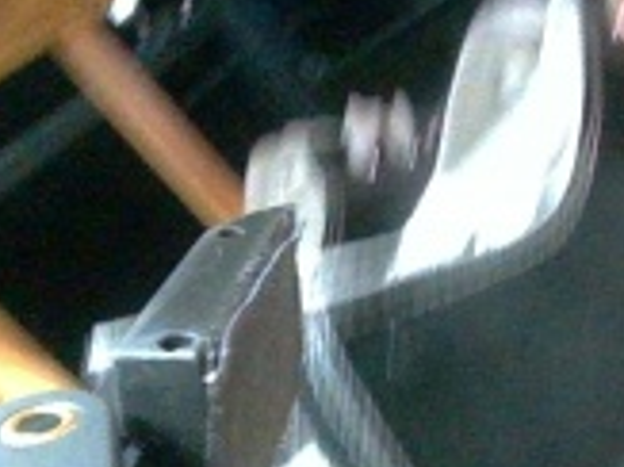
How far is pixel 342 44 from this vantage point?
1.698 meters

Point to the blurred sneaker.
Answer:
[576,296]

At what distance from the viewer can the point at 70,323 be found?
1710 millimetres

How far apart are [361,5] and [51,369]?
1396 millimetres

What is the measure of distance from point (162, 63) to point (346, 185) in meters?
1.511

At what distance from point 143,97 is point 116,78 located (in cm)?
1.6

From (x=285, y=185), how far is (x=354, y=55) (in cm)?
142.7

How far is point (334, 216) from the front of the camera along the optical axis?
9.54 inches

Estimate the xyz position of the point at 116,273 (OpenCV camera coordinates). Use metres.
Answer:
(-0.385, 0.082, 1.746)

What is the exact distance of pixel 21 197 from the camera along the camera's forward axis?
5.563ft

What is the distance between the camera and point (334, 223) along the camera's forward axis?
24.1 centimetres

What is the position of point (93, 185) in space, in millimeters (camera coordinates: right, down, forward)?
(-429, -96, 1742)

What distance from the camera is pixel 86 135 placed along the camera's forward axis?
1.731m

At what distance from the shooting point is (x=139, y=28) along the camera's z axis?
1.722m

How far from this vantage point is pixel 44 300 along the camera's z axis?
1.698 metres
